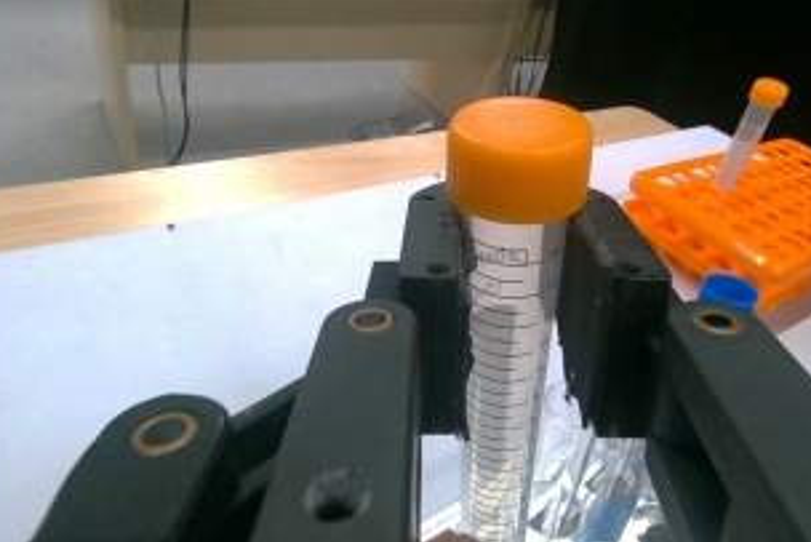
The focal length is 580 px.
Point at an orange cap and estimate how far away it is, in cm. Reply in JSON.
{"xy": [521, 137], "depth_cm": 8.9}
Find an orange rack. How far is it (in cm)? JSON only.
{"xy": [806, 217], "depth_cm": 41.5}
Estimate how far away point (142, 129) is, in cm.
149.2
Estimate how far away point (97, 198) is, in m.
0.388
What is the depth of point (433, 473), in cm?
23.9
